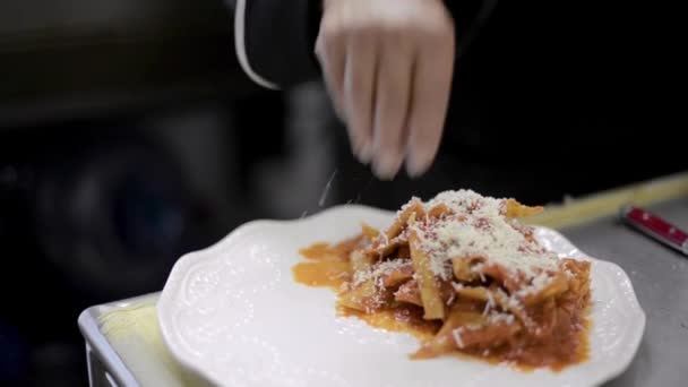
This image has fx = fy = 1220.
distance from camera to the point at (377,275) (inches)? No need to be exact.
Roughly 28 inches

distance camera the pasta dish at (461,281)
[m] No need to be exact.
Roughly 0.68 metres

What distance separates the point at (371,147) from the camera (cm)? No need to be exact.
Roughly 70 centimetres

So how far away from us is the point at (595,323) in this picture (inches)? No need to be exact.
Roughly 27 inches

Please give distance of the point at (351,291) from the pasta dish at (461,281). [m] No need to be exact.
Roughly 0.07 metres

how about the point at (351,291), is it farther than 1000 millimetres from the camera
No

